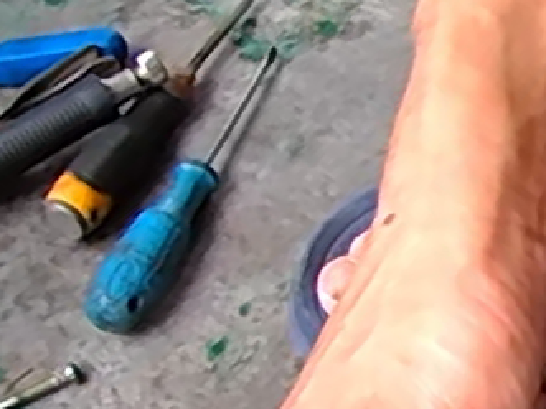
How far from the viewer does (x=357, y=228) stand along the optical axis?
0.457 m

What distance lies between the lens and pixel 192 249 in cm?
49.0

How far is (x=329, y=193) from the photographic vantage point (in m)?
0.508

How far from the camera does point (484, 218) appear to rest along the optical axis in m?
0.233

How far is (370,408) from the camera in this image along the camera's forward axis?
0.213 metres

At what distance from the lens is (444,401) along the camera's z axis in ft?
0.694

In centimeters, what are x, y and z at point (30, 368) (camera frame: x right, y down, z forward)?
(-10.3, 7.0, 45.2)

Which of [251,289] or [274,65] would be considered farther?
[274,65]

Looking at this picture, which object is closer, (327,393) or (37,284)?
(327,393)

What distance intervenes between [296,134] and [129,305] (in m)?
0.143

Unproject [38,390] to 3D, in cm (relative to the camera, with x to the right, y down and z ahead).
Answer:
(-9.7, 7.7, 44.2)

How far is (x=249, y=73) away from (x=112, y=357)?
192 mm

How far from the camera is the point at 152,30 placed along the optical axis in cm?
61.4

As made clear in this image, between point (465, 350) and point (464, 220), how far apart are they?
0.032m

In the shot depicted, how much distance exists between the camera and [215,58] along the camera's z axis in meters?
0.584

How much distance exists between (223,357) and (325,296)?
55 mm

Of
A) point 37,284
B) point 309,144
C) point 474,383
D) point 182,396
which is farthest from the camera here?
point 309,144

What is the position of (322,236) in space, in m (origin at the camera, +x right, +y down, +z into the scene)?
(0.021, 0.014, 0.451)

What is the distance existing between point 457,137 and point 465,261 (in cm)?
3.2

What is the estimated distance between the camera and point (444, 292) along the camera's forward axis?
0.223m

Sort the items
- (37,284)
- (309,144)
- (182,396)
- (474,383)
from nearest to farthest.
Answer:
1. (474,383)
2. (182,396)
3. (37,284)
4. (309,144)

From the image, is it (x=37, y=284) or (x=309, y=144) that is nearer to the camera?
(x=37, y=284)

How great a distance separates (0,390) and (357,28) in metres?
0.284
